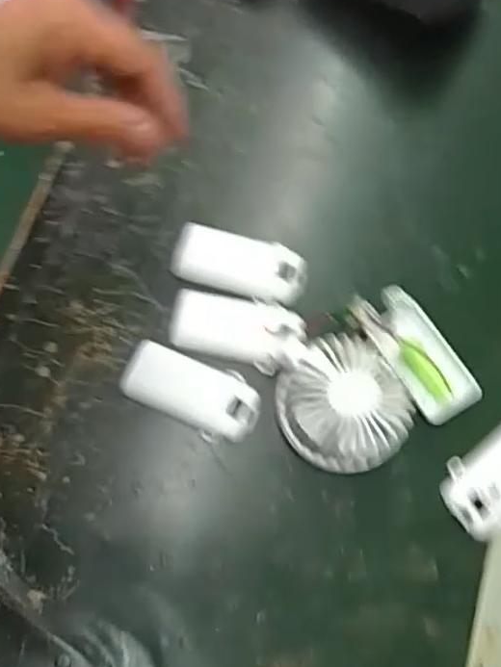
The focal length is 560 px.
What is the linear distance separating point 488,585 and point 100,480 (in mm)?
272

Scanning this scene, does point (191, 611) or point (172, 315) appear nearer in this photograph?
point (191, 611)

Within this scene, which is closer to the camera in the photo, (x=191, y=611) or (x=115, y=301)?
(x=191, y=611)

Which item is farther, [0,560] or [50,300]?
[50,300]

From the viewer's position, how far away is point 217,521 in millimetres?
375

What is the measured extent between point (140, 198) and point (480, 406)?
0.986ft

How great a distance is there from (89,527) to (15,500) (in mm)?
54

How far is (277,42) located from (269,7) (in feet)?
0.14

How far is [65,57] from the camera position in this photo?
25.7cm

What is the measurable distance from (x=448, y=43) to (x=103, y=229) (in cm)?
31.9

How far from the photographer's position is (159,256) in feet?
1.45

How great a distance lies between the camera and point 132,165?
0.47 m

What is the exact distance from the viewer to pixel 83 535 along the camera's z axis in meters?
0.36

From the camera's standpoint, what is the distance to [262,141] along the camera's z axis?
490 mm

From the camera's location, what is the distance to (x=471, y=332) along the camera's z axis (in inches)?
17.06

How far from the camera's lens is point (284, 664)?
0.35m

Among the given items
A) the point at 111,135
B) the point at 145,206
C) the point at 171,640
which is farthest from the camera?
the point at 145,206

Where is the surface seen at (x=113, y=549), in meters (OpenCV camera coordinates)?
(-0.093, 0.147, 0.362)

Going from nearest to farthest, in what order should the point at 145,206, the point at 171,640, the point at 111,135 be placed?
1. the point at 111,135
2. the point at 171,640
3. the point at 145,206

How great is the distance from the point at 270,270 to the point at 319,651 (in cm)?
26.7

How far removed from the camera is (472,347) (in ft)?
1.41

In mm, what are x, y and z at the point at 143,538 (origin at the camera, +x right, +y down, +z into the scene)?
(-73, 140, 365)

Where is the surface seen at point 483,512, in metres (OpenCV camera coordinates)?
(0.156, 0.122, 0.379)
